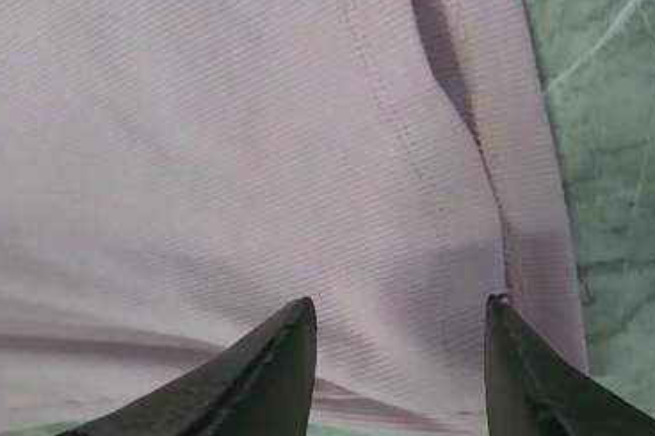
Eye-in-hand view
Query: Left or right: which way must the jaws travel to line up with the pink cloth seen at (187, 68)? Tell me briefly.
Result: That's left.
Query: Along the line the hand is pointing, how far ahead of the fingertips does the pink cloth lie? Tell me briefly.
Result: About 7.1 centimetres, forward only.
